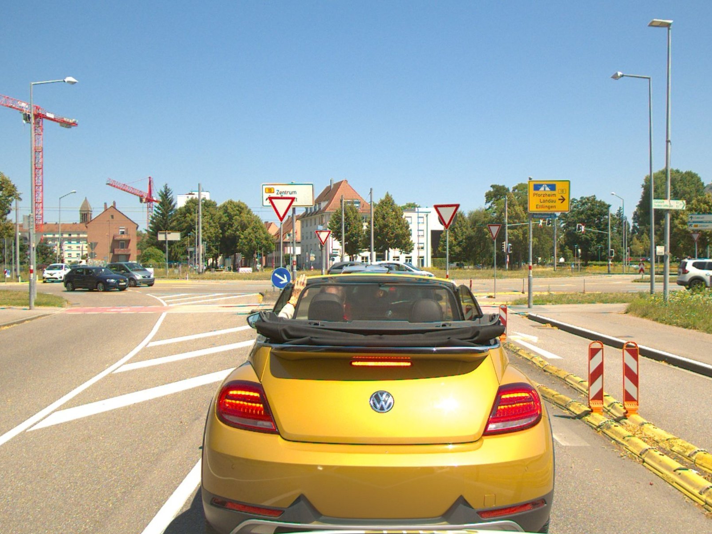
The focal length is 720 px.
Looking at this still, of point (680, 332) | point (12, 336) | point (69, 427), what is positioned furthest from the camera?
point (12, 336)

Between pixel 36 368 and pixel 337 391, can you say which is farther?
pixel 36 368

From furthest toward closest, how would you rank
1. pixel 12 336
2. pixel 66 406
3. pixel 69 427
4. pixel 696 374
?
pixel 12 336
pixel 696 374
pixel 66 406
pixel 69 427

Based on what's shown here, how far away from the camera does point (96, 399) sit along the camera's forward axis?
8.53 meters

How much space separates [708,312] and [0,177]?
32178 mm

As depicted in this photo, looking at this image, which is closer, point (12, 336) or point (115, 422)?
point (115, 422)

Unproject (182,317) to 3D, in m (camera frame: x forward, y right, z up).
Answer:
(22.11, -5.28, -1.45)

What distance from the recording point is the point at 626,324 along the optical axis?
17052 millimetres

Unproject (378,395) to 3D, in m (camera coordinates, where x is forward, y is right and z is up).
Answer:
(3.30, 0.10, -0.56)

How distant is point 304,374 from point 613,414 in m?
4.97

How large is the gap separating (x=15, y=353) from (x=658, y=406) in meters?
11.5

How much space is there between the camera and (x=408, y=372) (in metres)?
3.40

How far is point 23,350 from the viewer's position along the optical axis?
14.2m

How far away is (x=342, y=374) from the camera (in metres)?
3.38

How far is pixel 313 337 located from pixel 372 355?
1.48 feet

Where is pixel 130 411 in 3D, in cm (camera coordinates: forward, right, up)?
(767, -238, -145)

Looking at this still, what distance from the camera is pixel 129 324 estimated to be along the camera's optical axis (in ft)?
65.4

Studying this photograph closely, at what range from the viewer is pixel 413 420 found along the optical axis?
3206 mm

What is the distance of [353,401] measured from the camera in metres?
3.29

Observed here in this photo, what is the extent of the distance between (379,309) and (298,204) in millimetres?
21190

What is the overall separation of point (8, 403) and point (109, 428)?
2.15 meters

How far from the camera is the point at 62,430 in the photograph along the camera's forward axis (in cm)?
689

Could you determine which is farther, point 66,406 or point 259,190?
point 259,190
